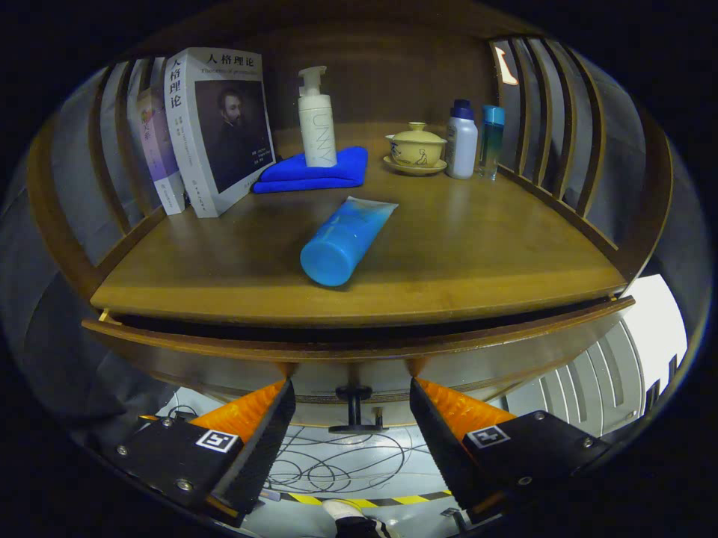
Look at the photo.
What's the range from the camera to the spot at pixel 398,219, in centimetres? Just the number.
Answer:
20.1
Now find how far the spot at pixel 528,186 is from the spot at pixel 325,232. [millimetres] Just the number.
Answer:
319
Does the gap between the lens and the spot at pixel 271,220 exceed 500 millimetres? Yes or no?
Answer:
No.
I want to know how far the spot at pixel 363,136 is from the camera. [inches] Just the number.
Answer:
14.3
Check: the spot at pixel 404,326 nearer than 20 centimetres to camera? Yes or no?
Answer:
Yes.
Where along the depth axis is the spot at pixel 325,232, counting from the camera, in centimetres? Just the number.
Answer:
12.7
